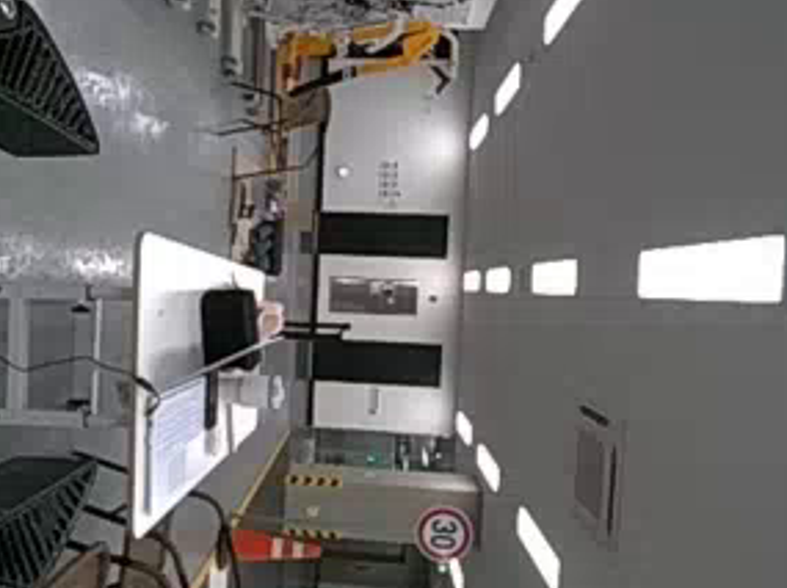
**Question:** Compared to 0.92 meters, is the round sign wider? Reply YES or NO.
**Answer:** NO

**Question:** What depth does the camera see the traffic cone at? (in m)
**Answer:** 4.61 meters

